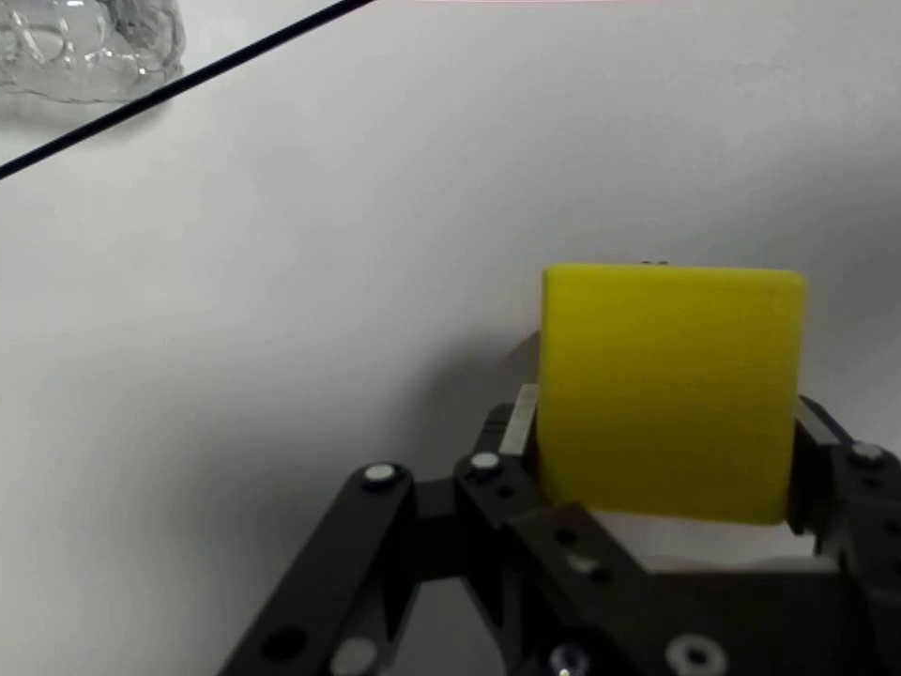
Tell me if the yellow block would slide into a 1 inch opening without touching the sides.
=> nope
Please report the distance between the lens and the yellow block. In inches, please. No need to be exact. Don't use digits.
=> five inches
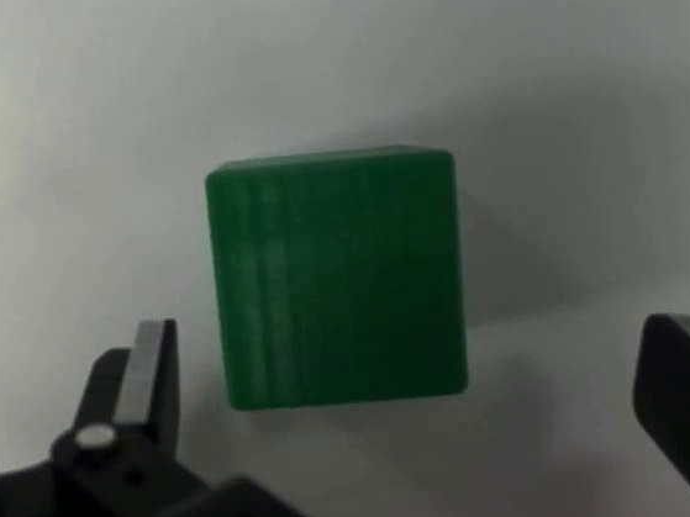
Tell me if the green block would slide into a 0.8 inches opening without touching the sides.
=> nope
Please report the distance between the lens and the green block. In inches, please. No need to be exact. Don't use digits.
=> seven inches
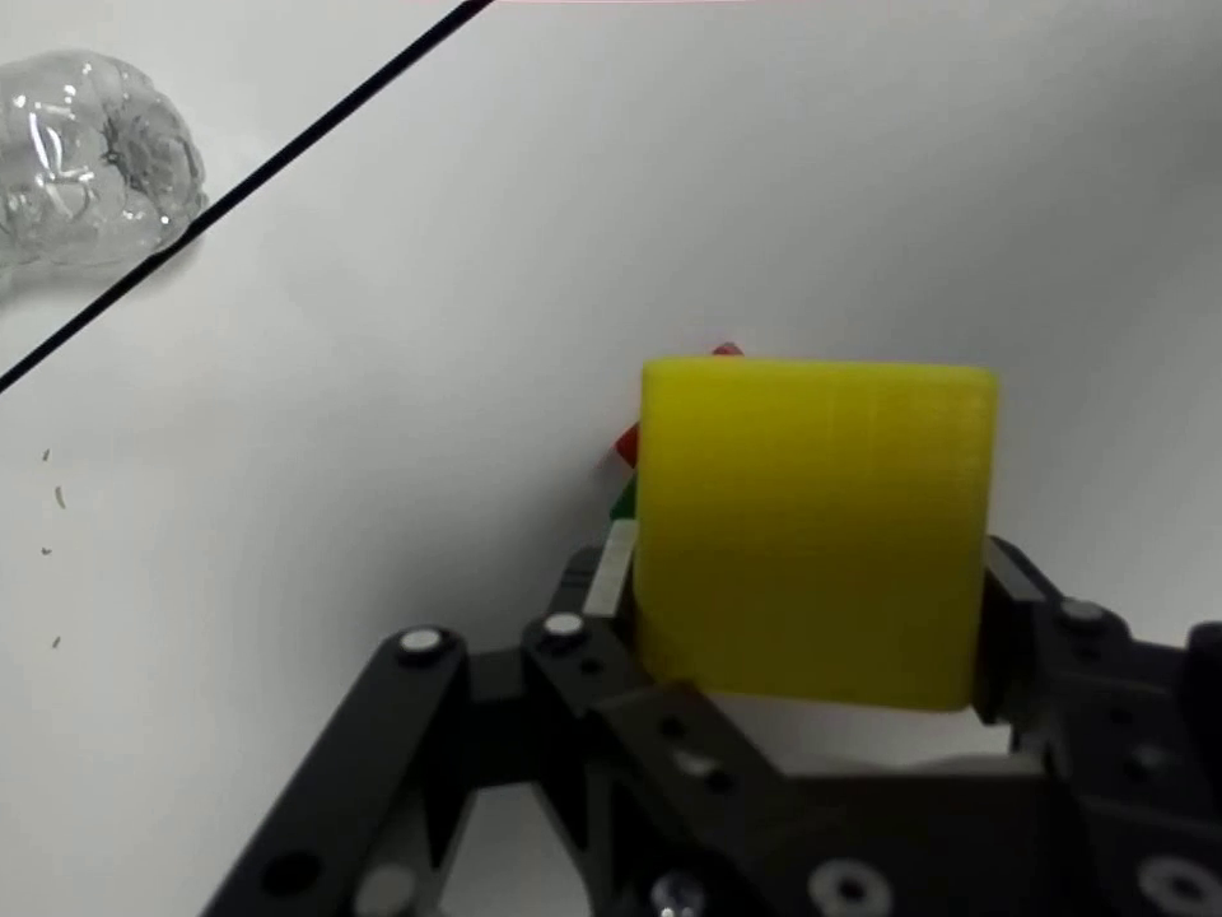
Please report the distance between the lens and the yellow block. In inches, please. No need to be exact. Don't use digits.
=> five inches
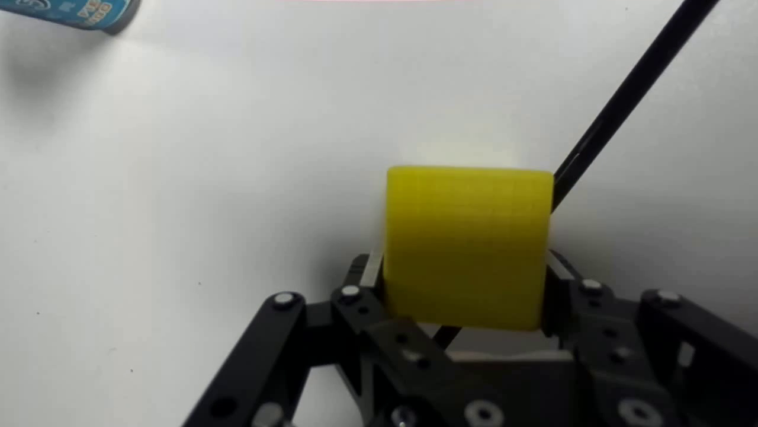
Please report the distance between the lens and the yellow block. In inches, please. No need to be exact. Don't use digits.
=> five inches
